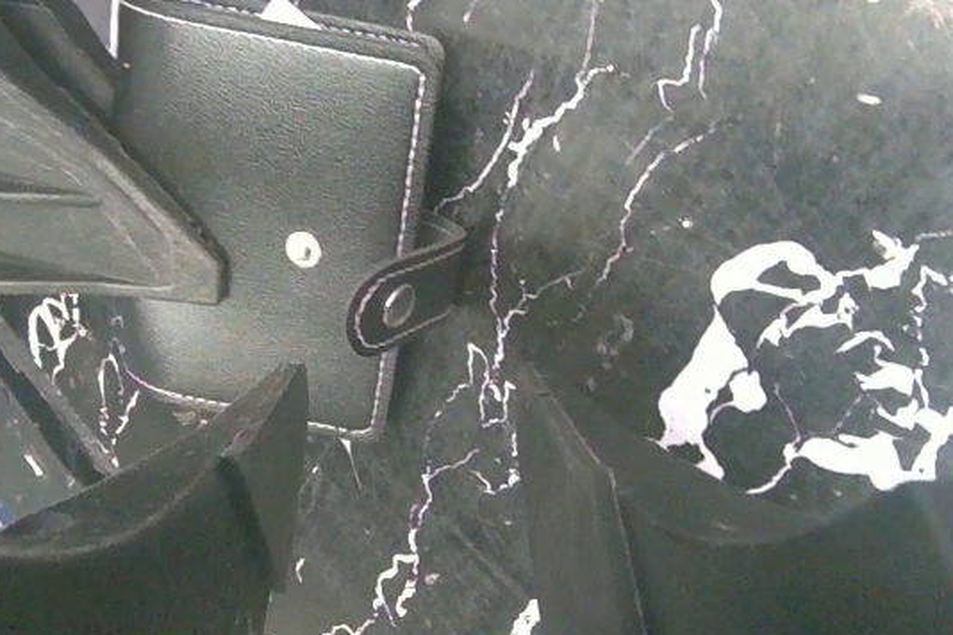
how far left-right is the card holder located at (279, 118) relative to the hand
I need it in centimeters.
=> About 2.7 cm left.
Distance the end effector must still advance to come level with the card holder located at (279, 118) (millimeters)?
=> 51 mm or so.
